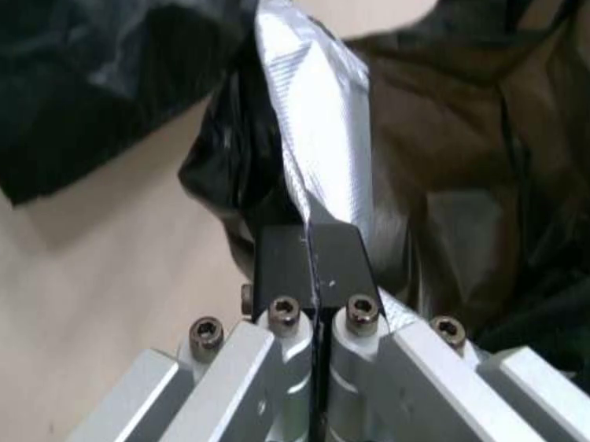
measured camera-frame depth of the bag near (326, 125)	14.9 cm
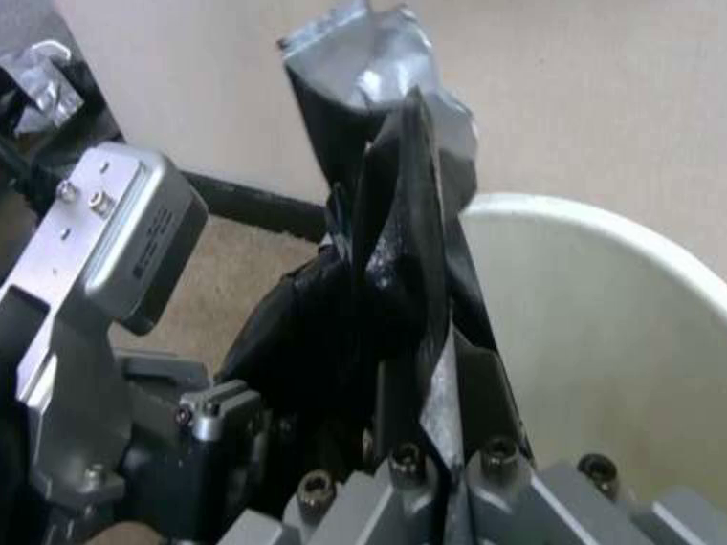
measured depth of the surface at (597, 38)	35.6 cm
